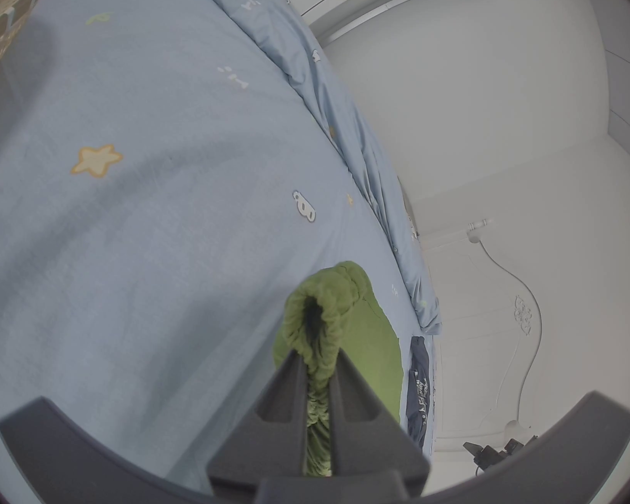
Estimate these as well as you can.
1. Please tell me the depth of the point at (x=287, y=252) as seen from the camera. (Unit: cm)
22.5cm.
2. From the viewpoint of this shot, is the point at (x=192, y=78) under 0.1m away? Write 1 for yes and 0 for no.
0
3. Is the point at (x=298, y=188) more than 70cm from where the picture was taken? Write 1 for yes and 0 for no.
0
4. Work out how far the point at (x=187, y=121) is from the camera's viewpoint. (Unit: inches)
5.8in.
